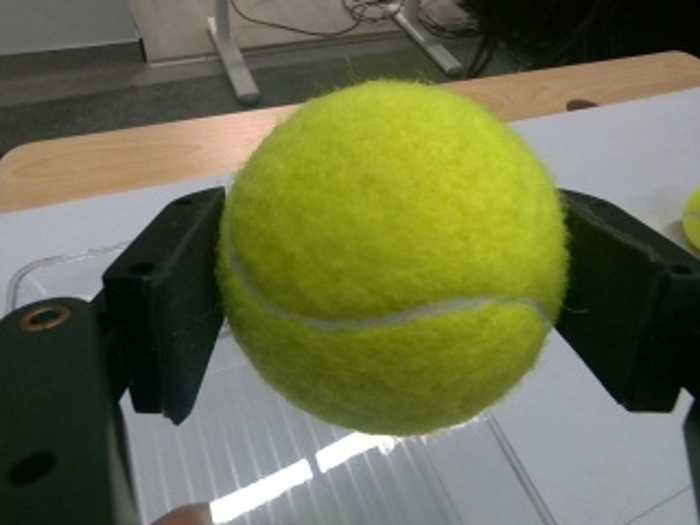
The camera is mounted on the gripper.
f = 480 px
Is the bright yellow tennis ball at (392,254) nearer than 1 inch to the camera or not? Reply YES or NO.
NO
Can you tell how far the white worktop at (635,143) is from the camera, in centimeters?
Roughly 44.2 centimeters
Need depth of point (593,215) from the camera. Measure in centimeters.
Roughly 9.3 centimeters
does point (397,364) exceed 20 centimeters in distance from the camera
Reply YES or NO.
NO
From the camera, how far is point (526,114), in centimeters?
Roughly 49.1 centimeters
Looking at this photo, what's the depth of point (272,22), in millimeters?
Roughly 1864 millimeters
